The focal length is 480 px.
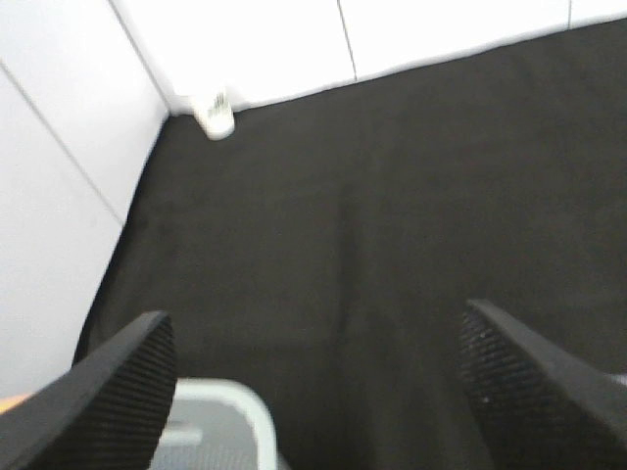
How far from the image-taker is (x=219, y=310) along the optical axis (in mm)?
597

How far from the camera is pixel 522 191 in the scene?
0.614 meters

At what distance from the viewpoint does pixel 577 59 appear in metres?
0.812

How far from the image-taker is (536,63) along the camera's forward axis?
0.838 metres

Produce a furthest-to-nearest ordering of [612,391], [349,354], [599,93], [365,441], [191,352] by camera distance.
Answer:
[599,93] > [191,352] > [349,354] > [365,441] > [612,391]

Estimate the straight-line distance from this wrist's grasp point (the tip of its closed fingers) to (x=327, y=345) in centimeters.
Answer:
41.3

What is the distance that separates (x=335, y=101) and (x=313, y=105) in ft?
0.140

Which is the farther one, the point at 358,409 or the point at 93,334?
the point at 93,334

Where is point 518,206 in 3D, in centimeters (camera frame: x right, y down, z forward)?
(25.4, -1.0, 59.6)

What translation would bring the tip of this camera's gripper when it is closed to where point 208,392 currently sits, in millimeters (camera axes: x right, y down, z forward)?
(-63, 76, 174)

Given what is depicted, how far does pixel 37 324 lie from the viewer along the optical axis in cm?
57.5

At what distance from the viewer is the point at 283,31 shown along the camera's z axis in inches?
36.51

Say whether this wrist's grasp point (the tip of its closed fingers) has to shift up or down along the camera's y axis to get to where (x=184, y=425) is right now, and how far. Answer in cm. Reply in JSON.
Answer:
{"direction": "down", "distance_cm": 10.9}

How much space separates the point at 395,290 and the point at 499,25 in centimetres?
61.7

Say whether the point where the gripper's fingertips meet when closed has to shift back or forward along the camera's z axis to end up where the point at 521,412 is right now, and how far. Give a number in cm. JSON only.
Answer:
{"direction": "back", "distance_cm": 2.9}

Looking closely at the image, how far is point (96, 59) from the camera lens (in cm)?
82.0

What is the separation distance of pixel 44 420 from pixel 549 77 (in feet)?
2.866

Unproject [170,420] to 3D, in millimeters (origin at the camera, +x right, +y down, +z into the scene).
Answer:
(-93, 136, 321)

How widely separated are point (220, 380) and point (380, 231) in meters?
0.265

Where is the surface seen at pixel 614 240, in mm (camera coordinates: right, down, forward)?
(325, 28, 524)

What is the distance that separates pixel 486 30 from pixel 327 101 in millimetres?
321

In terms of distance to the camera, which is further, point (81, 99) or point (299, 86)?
point (299, 86)

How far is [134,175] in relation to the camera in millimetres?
863

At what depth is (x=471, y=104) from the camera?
2.609 feet

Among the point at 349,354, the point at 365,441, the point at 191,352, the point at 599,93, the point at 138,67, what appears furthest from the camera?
the point at 138,67

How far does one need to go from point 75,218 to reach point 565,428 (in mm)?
709

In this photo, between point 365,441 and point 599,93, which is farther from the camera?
point 599,93
